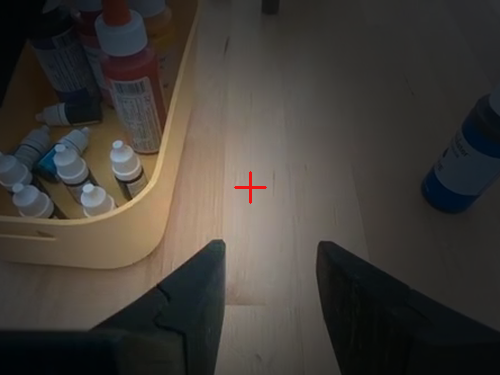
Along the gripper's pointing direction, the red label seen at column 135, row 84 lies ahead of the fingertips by 13 centimetres.
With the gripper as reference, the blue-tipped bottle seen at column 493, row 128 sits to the right.
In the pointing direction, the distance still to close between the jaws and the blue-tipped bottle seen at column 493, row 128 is 9 centimetres.
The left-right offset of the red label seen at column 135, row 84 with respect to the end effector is 7 centimetres to the left.
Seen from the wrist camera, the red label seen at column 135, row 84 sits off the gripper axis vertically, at 4 centimetres up.
